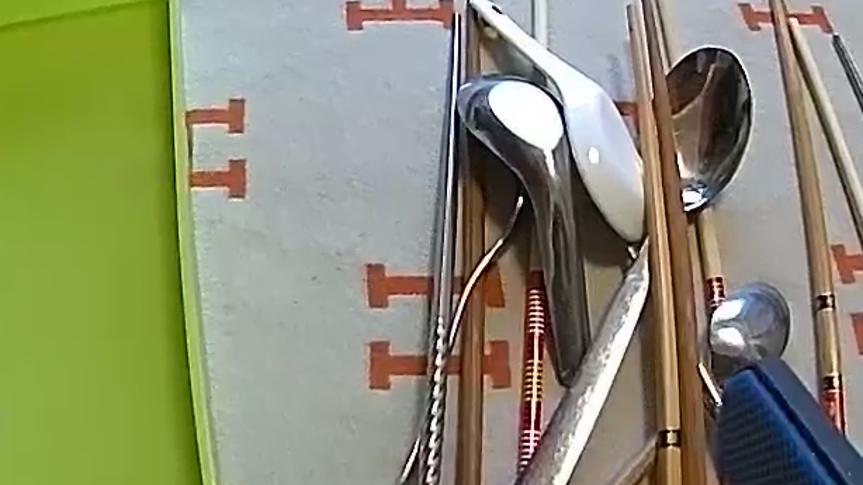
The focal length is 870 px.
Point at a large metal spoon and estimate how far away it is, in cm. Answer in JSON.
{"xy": [502, 113], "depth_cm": 30.2}
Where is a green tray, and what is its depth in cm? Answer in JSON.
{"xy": [17, 221], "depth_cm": 30.4}
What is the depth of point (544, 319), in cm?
27.9
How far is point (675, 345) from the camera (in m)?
0.258
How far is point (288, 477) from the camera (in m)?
0.253
